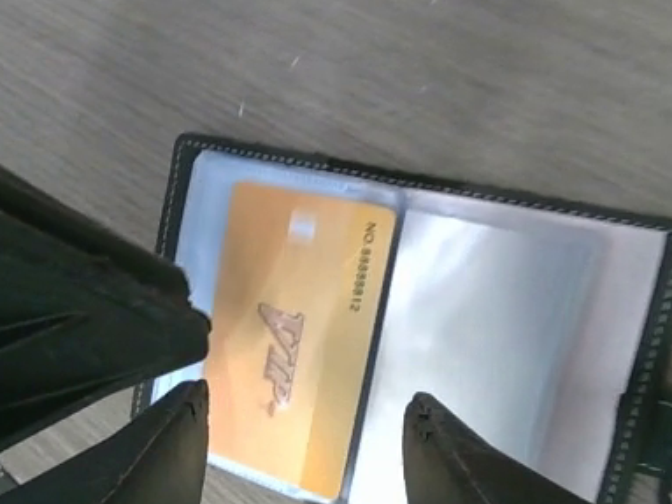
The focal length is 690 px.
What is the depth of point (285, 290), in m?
0.205
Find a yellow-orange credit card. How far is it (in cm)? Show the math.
Pixel: (302, 271)
Opposite edges: (263, 474), (316, 195)
Apparent size = √((316 − 263)² + (474 − 195)²) = 284 px
True size ≈ 8.7 cm
Depth = focal length × true size ÷ apparent size = 690 × 8.7 ÷ 284 = 21.1 cm
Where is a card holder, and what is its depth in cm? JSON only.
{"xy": [529, 309], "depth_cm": 17.4}
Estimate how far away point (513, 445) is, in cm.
17.9
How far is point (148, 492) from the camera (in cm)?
9.7
